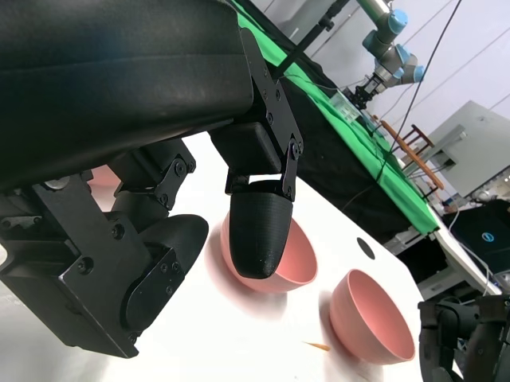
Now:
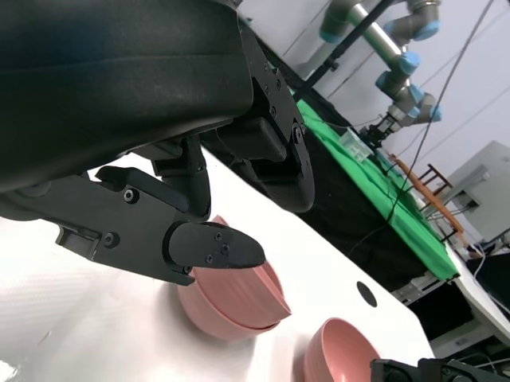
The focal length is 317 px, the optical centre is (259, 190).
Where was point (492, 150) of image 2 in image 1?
[468, 110]
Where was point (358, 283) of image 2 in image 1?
[358, 239]
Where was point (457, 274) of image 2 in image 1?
[437, 228]
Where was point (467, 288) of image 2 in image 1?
[445, 240]
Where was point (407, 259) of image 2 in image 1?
[393, 216]
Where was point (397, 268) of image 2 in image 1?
[383, 224]
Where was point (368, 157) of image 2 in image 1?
[356, 119]
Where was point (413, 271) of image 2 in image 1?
[398, 227]
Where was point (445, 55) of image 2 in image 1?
[427, 13]
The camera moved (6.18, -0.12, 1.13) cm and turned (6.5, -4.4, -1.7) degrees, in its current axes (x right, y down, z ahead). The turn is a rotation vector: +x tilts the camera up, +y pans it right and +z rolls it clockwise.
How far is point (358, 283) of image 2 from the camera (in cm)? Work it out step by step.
Same point in image 1: (358, 239)
Lens distortion: small
With the camera's turn undone = (358, 239) rotated by (-6.5, 4.4, 1.7) degrees = (386, 282)
Parallax in x = 386 − 358 = 28 px
Pixels from centre = 386 − 259 = 127 px
Depth = (focal length × move right − pixels from centre × move ahead) / parallax = (317 × 6.18 − 127 × 1.13) / 28 = (1959.06 − 143.51) / 28 = 1815.55 / 28 = 64.8 cm
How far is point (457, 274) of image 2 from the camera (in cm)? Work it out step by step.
Same point in image 1: (437, 228)
Lens distortion: small
With the camera's turn undone = (437, 228) rotated by (-6.5, 4.4, 1.7) degrees = (473, 274)
Parallax in x = 473 − 457 = 16 px
Pixels from centre = 473 − 259 = 214 px
Depth = (focal length × move right − pixels from centre × move ahead) / parallax = (317 × 6.18 − 214 × 1.13) / 16 = (1959.06 − 241.82) / 16 = 1717.24 / 16 = 107.3 cm
